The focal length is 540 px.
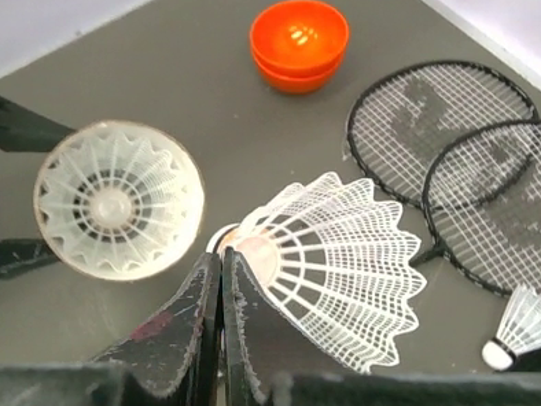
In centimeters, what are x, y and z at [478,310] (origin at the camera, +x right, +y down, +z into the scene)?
(20.8, 10.8, 55.5)

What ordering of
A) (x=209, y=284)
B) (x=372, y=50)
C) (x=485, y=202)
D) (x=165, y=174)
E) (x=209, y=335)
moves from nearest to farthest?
(x=209, y=335) < (x=209, y=284) < (x=165, y=174) < (x=485, y=202) < (x=372, y=50)

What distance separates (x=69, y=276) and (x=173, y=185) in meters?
0.386

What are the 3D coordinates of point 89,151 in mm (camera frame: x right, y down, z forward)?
(-74, -21, 216)

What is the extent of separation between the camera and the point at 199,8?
2.477ft

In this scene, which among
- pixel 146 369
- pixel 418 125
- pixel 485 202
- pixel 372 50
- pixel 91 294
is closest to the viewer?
pixel 146 369

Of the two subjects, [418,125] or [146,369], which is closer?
[146,369]

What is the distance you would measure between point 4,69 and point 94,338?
0.422 metres

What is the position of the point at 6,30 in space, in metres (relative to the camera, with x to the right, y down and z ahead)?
(-0.366, -0.239, 0.714)

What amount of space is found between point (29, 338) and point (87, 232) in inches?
14.73

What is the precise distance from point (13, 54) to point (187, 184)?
64.5 centimetres

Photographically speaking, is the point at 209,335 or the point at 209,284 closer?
the point at 209,335

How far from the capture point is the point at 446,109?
0.670m

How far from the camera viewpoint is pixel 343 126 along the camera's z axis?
0.660 meters

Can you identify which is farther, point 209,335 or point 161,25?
point 161,25

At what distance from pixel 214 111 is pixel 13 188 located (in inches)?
10.13

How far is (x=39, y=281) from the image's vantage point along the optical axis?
0.556m

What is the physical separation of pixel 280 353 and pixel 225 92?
62.5cm

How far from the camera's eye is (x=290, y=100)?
677 mm

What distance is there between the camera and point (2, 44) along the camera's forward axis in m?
0.724

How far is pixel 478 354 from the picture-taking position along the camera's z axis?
53.5 cm

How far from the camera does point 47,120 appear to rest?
309mm

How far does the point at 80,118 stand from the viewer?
0.658 metres
